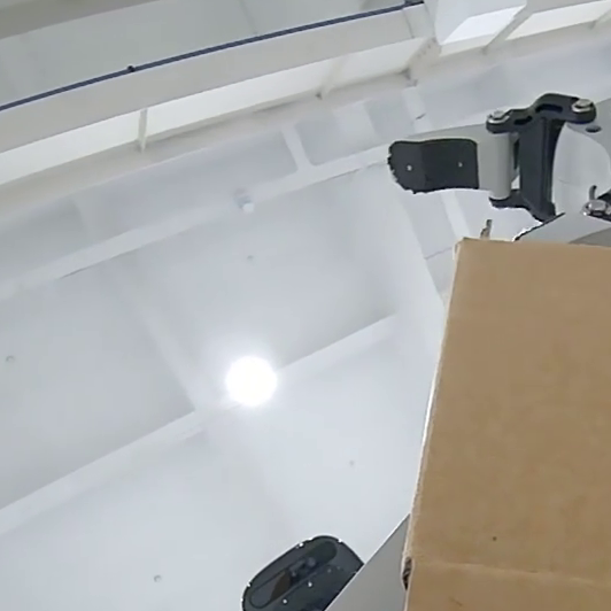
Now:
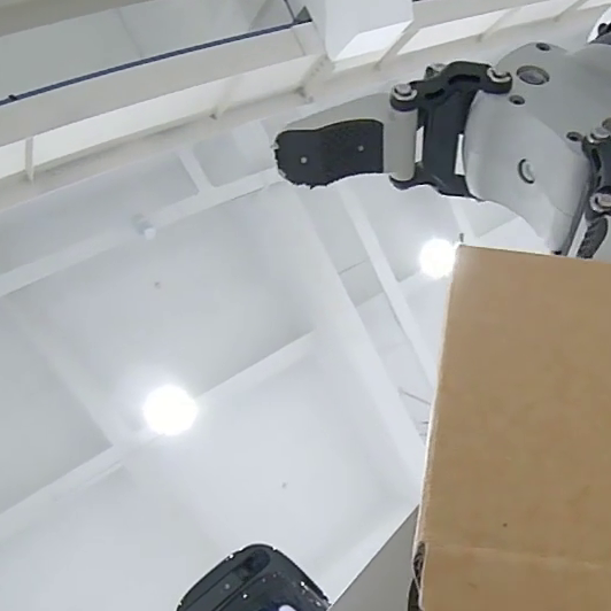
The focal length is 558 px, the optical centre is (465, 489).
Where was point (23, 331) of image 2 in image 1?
[125, 293]
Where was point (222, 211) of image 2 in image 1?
[318, 190]
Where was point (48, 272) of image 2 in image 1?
[152, 239]
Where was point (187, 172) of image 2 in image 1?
[289, 150]
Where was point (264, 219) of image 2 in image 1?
[358, 200]
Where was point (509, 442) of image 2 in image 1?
moved
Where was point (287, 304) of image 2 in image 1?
[371, 286]
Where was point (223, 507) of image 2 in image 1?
[292, 477]
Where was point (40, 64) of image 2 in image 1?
[160, 37]
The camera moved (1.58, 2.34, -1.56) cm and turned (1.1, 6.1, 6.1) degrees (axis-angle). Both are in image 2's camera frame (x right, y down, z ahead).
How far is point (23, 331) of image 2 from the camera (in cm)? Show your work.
In image 1: (125, 293)
Lens distortion: too large to triangulate
Estimated depth ≈ 292.6 cm
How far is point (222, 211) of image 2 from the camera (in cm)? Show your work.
In image 1: (318, 190)
Lens distortion: too large to triangulate
Estimated depth ≈ 321.6 cm
